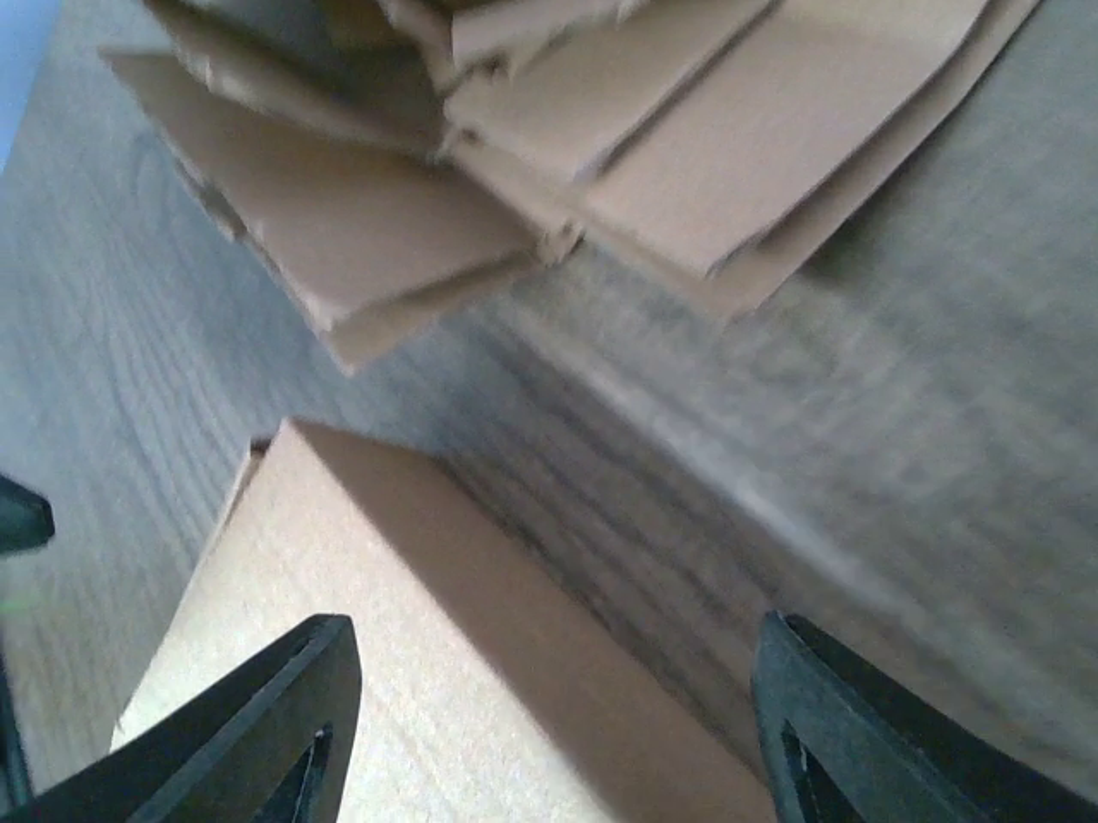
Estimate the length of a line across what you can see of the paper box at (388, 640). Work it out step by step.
Actual size ≈ 12.6 cm
Opposite edges: (195, 575), (739, 760)
Size in pixels = √((739 − 195)² + (760 − 575)²) = 575 px
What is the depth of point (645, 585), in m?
0.148
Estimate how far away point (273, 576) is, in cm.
14.3
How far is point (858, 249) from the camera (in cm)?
13.0
